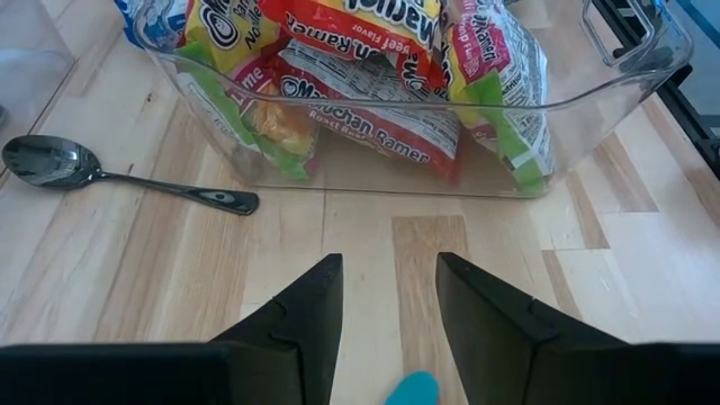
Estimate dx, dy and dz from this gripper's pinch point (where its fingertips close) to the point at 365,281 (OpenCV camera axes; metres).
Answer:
(-0.008, 0.025, 0.102)

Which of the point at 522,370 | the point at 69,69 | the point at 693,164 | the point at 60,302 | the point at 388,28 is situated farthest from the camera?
the point at 69,69

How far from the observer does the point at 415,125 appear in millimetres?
202

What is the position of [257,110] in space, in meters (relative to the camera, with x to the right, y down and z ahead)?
(-0.058, -0.053, 0.202)

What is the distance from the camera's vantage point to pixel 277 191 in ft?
0.806

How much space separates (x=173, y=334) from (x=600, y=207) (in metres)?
0.272

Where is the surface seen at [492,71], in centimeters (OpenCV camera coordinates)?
(6.3, -6.5, 17.6)

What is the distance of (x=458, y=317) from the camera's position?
0.293ft

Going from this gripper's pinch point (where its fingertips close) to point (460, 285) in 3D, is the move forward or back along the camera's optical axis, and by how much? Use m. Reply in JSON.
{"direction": "back", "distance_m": 0.023}

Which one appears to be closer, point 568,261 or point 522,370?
point 522,370

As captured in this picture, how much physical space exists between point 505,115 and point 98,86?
32.3 cm

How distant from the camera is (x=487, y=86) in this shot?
0.176 m

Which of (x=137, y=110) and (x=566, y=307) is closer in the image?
(x=566, y=307)

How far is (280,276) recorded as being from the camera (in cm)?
21.3

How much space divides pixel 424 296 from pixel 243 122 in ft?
0.466

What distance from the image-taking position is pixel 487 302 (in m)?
0.074

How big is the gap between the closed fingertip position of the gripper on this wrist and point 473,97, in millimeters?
111

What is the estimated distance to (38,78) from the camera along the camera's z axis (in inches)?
12.11

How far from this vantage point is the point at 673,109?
0.959 ft

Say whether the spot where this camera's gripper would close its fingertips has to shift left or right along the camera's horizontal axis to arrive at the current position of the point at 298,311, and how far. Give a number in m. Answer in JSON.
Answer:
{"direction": "left", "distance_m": 0.022}

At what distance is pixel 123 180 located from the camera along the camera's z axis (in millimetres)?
249

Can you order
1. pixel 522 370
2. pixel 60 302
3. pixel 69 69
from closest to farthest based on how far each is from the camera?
1. pixel 522 370
2. pixel 60 302
3. pixel 69 69

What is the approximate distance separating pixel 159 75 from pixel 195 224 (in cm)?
16.3

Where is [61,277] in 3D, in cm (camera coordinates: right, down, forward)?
(-17.5, 4.1, 21.0)

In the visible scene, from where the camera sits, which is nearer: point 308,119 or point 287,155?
point 308,119

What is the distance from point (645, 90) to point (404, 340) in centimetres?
16.7

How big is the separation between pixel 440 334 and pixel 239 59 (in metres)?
0.185
